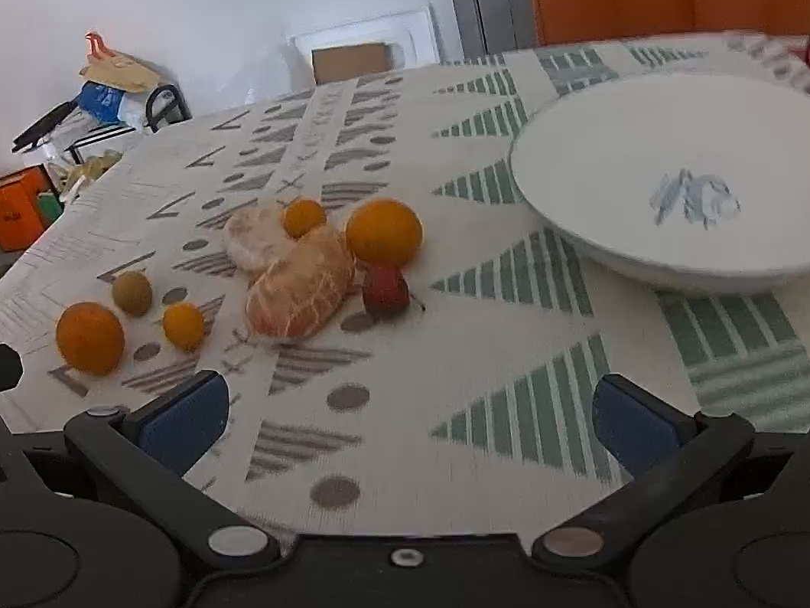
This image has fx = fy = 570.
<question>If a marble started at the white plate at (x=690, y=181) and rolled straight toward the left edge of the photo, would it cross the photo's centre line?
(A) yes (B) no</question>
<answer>A</answer>
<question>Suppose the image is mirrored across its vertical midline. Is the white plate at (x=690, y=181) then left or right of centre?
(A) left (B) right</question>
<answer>A</answer>
